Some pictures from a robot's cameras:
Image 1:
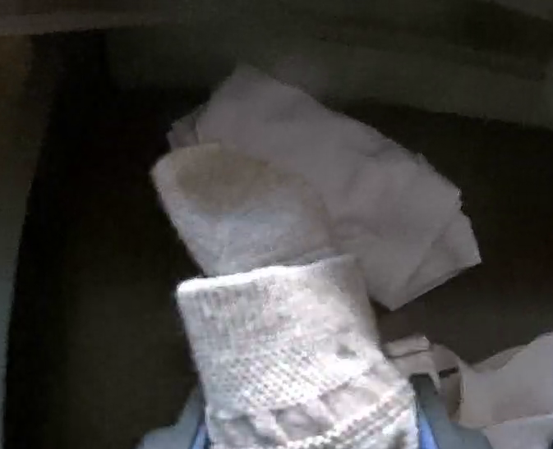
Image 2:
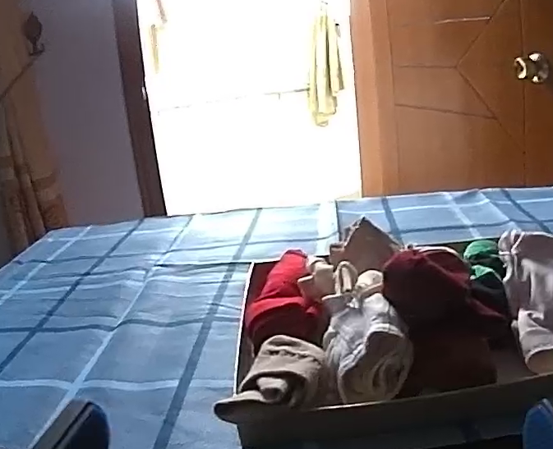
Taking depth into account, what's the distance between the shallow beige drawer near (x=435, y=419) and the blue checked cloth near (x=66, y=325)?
Around 406 mm
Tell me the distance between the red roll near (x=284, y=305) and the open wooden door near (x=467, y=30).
Around 1019 mm
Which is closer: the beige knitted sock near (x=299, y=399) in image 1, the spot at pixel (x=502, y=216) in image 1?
The beige knitted sock near (x=299, y=399) in image 1
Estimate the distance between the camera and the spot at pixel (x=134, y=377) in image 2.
Around 411 mm
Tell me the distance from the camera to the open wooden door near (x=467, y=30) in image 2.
Around 1127 mm
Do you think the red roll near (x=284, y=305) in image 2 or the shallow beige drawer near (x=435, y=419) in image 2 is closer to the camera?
The shallow beige drawer
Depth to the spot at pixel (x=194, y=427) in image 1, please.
Around 90 mm
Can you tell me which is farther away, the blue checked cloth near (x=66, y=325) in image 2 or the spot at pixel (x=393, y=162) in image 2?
The spot at pixel (x=393, y=162) in image 2
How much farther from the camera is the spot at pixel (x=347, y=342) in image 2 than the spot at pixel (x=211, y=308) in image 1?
263 mm
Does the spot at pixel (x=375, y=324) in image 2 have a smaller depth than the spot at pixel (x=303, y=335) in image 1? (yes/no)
No
